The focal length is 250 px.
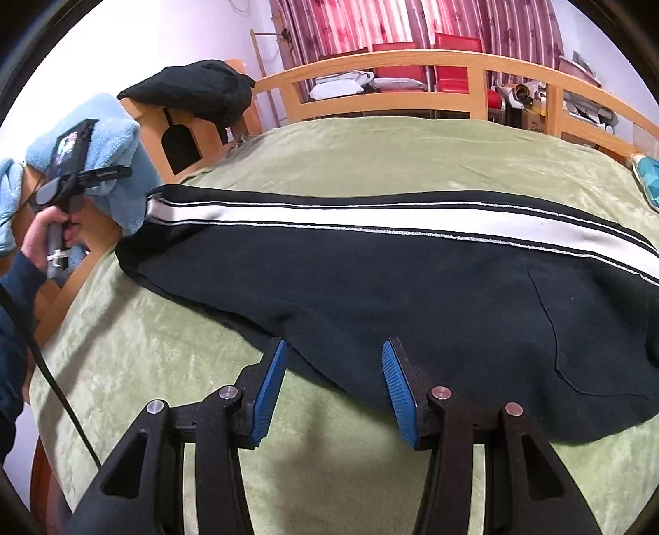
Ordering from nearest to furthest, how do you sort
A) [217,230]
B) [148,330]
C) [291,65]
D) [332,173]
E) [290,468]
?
[290,468] < [148,330] < [217,230] < [332,173] < [291,65]

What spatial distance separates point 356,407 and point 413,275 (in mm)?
129

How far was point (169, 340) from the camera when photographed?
0.26 meters

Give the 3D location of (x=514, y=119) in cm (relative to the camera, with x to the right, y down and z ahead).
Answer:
(106.2, -94.7, 99.3)

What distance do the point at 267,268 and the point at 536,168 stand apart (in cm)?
55.9

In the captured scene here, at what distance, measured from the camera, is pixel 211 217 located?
1.266ft

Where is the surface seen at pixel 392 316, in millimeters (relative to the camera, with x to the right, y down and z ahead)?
(48, 30, 207)

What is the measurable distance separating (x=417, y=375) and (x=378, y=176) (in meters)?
0.41

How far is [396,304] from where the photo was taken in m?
0.21

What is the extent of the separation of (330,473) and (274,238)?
0.27 metres

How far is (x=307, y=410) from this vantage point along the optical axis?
0.18 metres

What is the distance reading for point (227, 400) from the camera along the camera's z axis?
71 mm

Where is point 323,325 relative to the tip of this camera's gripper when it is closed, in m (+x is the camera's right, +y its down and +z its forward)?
(-0.010, 0.002, 0.084)

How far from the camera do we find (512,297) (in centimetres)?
18.5

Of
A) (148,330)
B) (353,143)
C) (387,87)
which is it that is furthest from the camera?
(387,87)

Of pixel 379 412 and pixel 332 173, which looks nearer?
pixel 379 412

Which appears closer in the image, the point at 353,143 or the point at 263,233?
the point at 263,233

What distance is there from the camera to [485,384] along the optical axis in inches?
5.50

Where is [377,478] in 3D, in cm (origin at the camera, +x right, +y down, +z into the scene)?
(3.0, 13.5, 13.3)

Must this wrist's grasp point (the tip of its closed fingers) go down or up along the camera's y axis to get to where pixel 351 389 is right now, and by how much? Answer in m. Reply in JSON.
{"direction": "down", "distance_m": 0.042}

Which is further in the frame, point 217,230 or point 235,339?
point 217,230

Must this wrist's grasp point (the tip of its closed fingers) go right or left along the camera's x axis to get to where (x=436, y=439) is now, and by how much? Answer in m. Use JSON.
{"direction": "right", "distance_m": 0.030}

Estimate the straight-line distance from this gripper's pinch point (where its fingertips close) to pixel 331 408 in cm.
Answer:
7.9

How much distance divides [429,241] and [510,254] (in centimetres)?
9.1

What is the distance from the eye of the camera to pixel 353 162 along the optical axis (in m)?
0.50

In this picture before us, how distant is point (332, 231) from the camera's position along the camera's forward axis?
30.4cm

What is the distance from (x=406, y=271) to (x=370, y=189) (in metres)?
0.21
